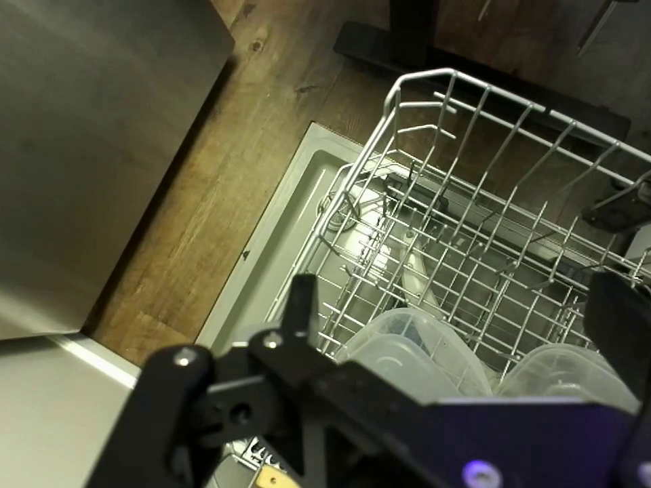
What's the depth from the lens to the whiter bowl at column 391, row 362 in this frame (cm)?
I'd say 47.2 centimetres.
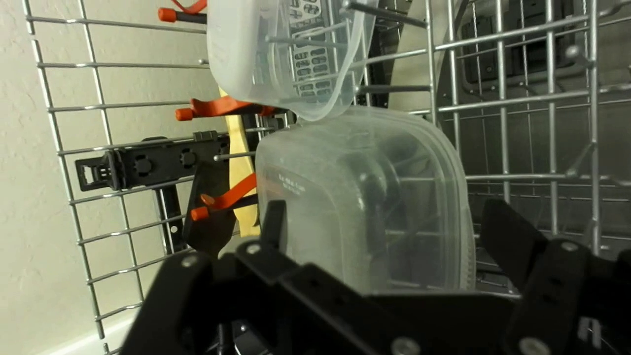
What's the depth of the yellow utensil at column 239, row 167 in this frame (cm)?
I'd say 41.1 centimetres.
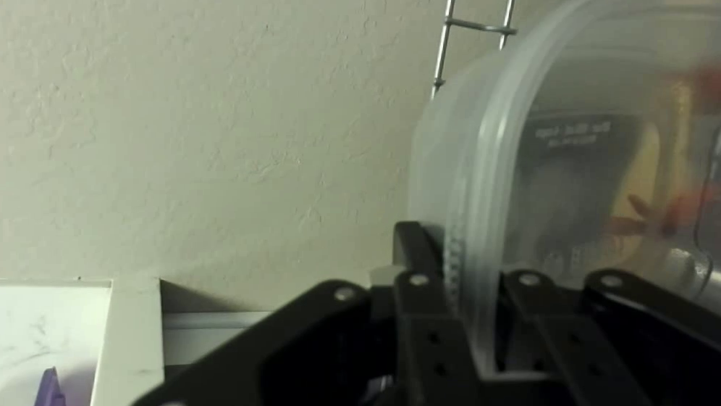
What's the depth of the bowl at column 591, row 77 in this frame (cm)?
I'd say 17.7 centimetres.
